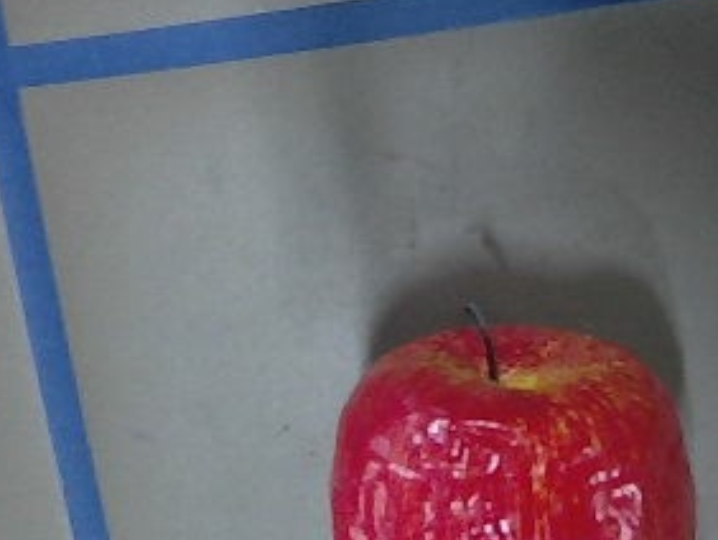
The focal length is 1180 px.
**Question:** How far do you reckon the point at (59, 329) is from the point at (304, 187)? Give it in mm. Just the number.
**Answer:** 72

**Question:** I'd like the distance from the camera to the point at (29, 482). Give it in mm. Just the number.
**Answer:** 307

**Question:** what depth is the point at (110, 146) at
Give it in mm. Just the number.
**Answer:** 283

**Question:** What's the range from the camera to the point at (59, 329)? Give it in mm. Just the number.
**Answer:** 296

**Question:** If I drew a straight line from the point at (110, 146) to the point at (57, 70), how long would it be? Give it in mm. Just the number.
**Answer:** 21

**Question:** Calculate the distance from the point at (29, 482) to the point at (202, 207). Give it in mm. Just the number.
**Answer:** 87

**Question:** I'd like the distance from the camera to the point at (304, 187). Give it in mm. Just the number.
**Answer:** 279

